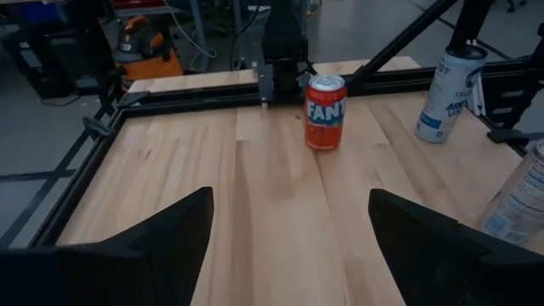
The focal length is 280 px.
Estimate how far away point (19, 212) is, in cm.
154.9
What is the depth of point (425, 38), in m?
3.000
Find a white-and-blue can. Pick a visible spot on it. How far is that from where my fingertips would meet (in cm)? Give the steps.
Where the fingertips would meet: pixel (299, 203), depth ≈ 11.0 cm
White-and-blue can: pixel (461, 63), depth ≈ 38.9 cm
Forward = object depth − fingertip depth = 38.9 − 11.0 = 27.9 cm
Right of the fingertips ≈ 25.9 cm
Down from the fingertips ≈ -15.1 cm
Straight-line distance = √(forward² + right² + down²) = √(27.9² + 25.9² + (-15.1)²) = 41.0 cm
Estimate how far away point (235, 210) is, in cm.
40.6
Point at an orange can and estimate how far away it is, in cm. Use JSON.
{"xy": [325, 90], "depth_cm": 41.0}
